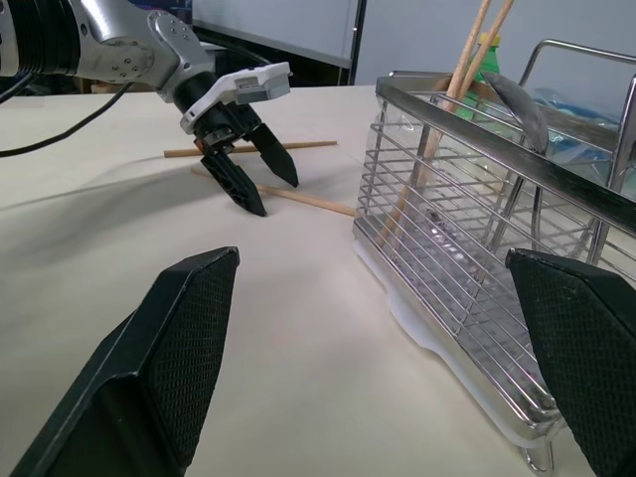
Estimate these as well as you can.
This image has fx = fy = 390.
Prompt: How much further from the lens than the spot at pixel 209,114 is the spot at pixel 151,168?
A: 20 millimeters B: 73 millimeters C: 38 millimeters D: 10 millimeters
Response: B

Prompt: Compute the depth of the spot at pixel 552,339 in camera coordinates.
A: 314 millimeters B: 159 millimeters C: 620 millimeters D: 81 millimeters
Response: D

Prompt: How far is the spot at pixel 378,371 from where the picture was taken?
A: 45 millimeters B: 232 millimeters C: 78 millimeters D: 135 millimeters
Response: B

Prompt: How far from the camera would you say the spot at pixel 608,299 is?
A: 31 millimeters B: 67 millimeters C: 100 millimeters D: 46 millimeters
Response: B

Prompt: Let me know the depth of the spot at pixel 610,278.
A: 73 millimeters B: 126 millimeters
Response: A

